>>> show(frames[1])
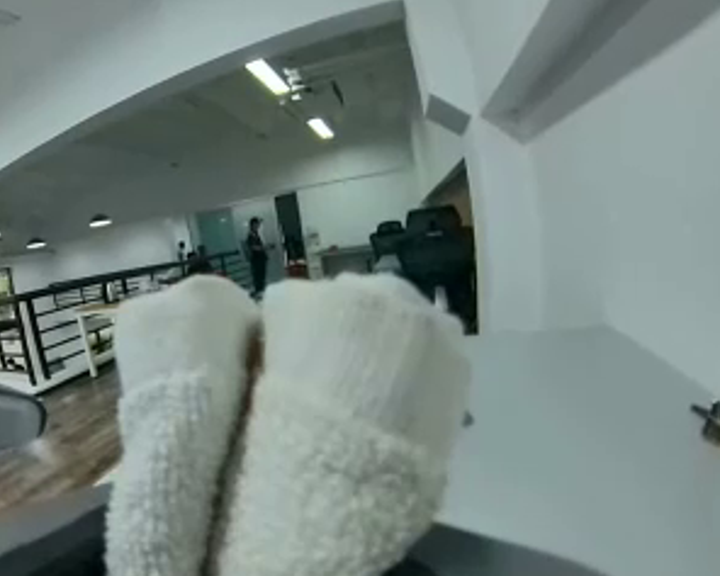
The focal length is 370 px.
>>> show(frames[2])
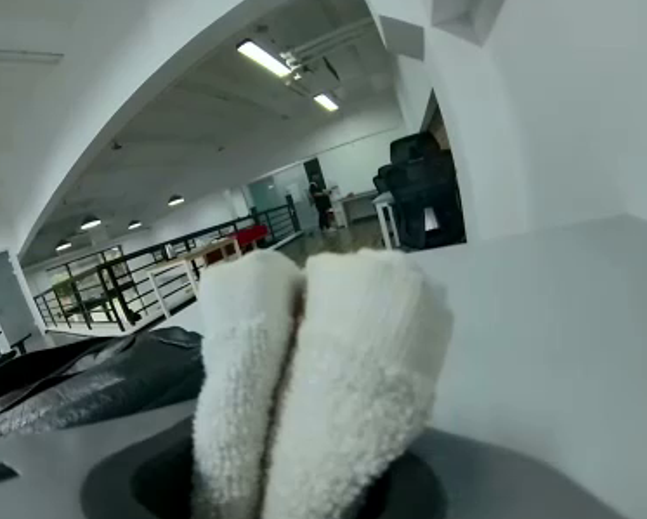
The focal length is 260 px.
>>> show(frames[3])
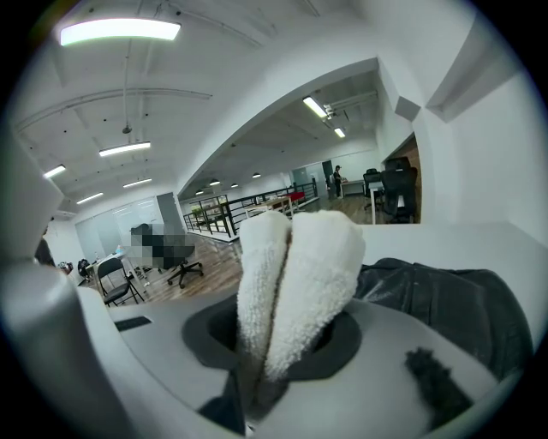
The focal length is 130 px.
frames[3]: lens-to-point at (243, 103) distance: 1.58 metres
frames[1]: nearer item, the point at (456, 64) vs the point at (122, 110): the point at (456, 64)
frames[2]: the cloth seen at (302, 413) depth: 0.06 metres
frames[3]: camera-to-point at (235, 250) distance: 2.62 metres
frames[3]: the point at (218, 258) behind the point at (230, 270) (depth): 0.51 metres
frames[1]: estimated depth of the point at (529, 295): 1.64 metres
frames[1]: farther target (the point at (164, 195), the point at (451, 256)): the point at (164, 195)
